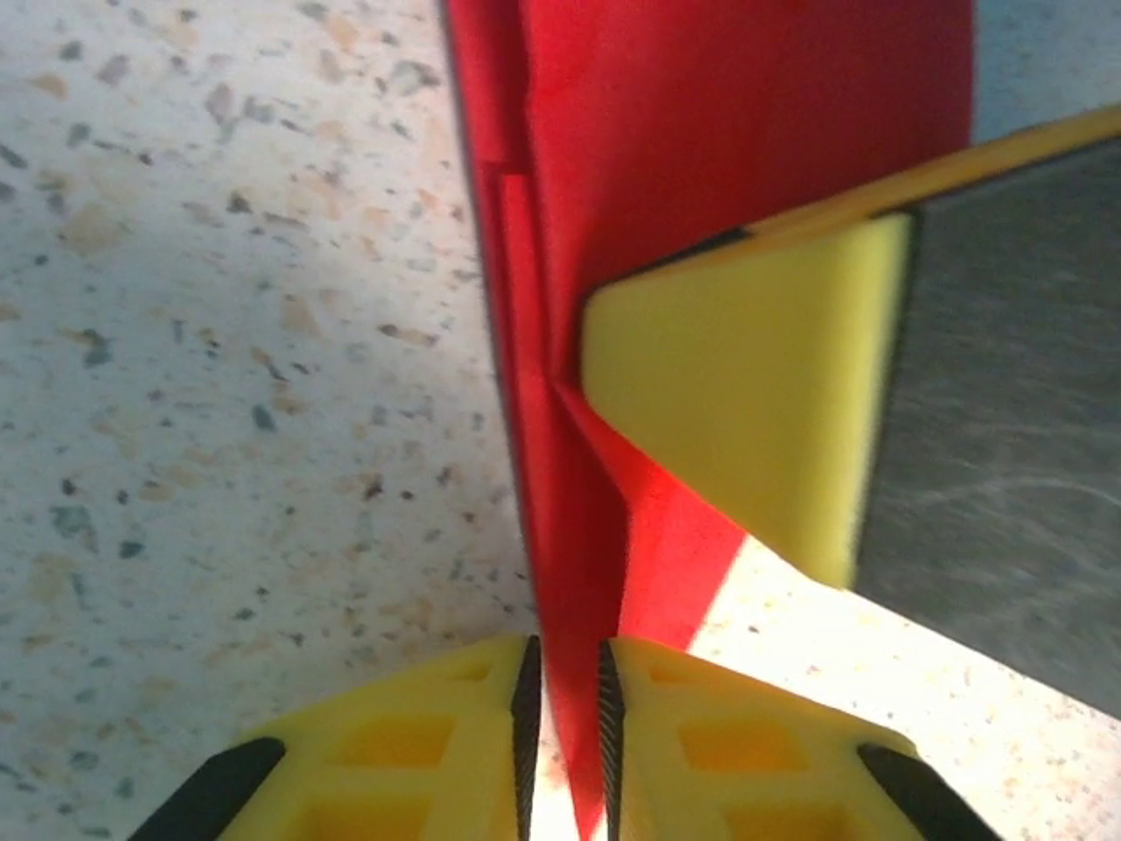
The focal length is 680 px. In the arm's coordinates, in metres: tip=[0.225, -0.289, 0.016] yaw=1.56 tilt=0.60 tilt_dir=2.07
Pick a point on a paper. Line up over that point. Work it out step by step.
Paper: pixel (701, 142)
Spot straight below the gripper: (548, 649)
Gap right in the picture ≈ 0.025 m
Gap up in the picture ≈ 0.071 m
Picture right, in the arm's axes = (cos(yaw), sin(yaw)) = (cos(1.56), sin(1.56)) = (0.011, 1.000)
Picture up, in the arm's axes = (-sin(yaw), cos(yaw)) = (-1.000, 0.011)
Move = gap right · picture right + gap up · picture up = 0.025 · (0.011, 1.000) + 0.071 · (-1.000, 0.011) = (-0.071, 0.026) m
Goal = tip + move = (0.225, -0.289) + (-0.071, 0.026) = (0.154, -0.263) m
Distance to move = √((-0.071)² + 0.026²) = 0.076 m
Lined up already (within 0.02 m)? 0.076 ≥ 0.02, so no
